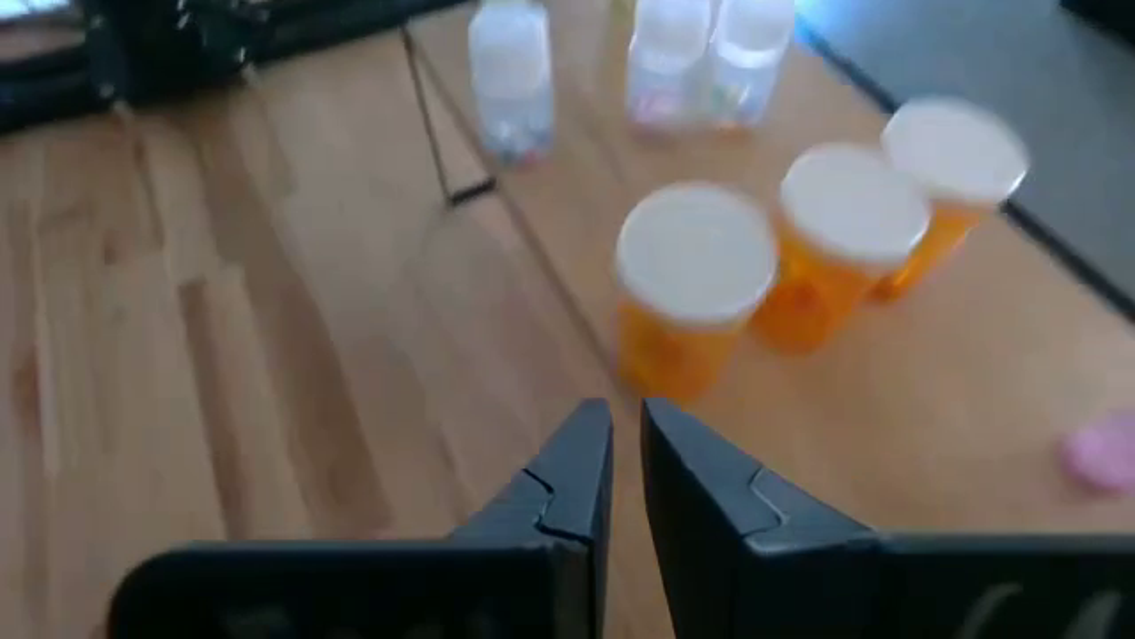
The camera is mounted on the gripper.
Prompt: how far away is the white cap located at [696, 251] from the camera in this shot
A rough figure will do.
Response: around 0.17 meters

Prompt: Across, is the white cap located at [696, 251] bigger than 0.033 meters?
Response: yes

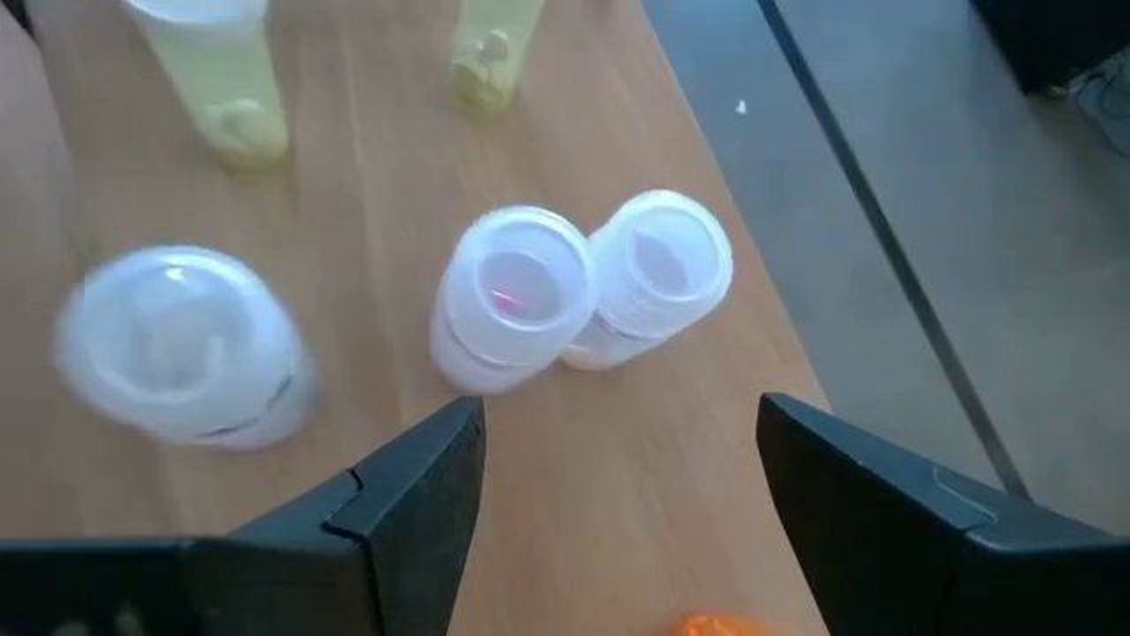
Prompt: how far away is the bottle located at [661, 253] from the camera in this shot
A rough figure will do.
Response: around 0.13 meters

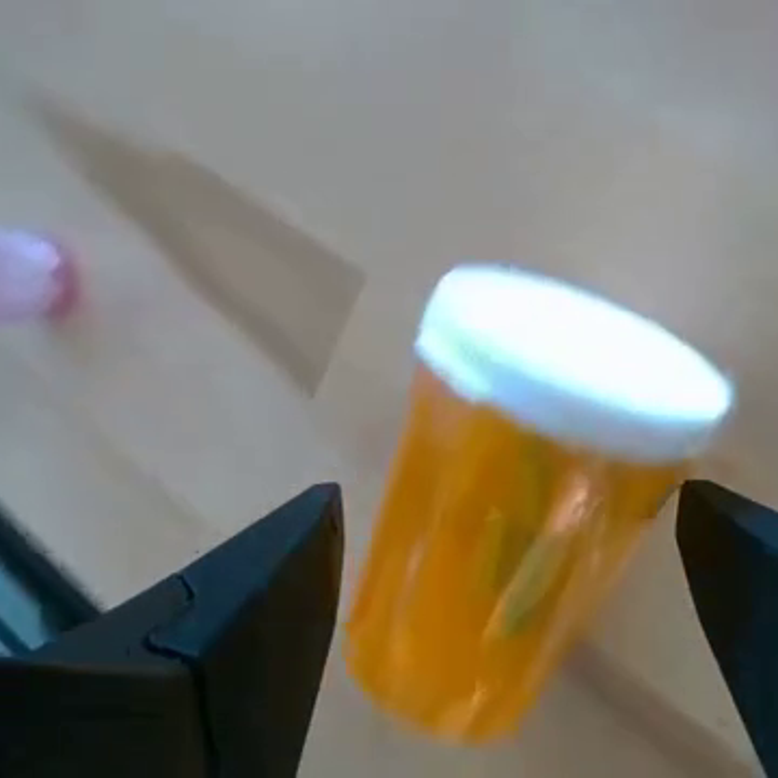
Prompt: how far away is the orange bottle located at [567, 403] from the camera in this shot
A rough figure will do.
Response: around 0.09 meters

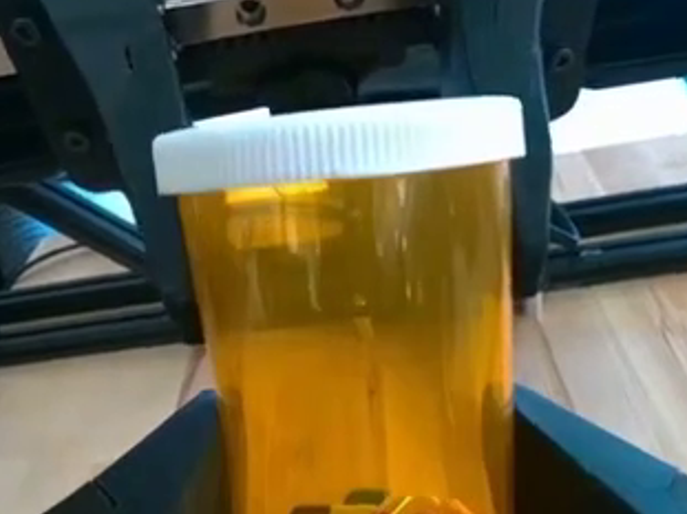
Prompt: how far away is the white cap located at [460, 131] from the camera in this shot
A rough figure will do.
Response: around 0.08 meters

